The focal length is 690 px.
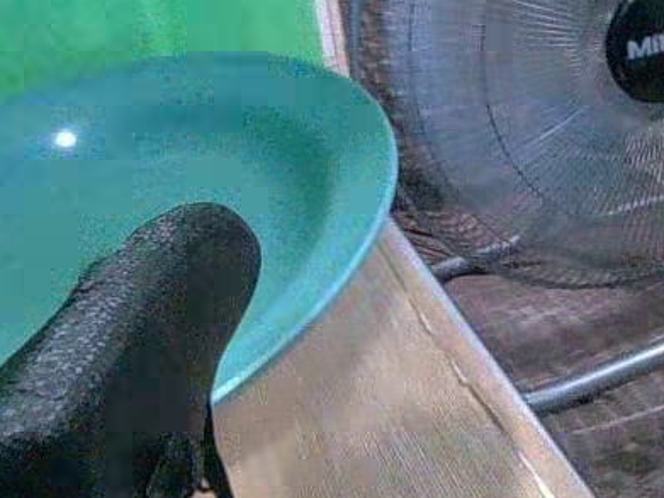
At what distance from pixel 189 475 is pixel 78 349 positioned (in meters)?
0.022

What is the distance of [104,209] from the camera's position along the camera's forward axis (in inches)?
10.74

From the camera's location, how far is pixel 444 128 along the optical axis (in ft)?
1.562

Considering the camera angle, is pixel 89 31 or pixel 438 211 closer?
pixel 89 31

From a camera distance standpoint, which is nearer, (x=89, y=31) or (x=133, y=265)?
(x=133, y=265)

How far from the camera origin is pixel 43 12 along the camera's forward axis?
0.310m

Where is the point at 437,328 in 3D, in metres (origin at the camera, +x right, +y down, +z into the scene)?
(0.042, 0.031, 0.276)

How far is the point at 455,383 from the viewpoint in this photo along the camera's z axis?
0.822ft

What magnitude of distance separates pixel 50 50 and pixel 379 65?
0.224 m

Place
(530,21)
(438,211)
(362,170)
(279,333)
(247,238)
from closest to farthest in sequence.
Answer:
(247,238) → (279,333) → (362,170) → (530,21) → (438,211)

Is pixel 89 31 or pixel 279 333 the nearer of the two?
pixel 279 333

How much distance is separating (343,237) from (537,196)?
14.14 inches

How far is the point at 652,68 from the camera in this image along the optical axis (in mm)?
461

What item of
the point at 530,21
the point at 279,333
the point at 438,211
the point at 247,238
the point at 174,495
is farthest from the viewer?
the point at 438,211

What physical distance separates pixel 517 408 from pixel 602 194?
0.336m

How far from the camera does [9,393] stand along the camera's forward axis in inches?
2.58

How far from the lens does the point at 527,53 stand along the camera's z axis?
0.449 m

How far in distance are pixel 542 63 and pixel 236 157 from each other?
0.277 m

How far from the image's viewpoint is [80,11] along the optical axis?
1.028 ft

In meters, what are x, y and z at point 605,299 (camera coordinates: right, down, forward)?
(0.264, 0.050, 0.654)

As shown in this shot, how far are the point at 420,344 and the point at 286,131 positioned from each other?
0.096m

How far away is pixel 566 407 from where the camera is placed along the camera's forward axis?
579 mm

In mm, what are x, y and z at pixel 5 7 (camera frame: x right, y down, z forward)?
(-139, -104, 305)
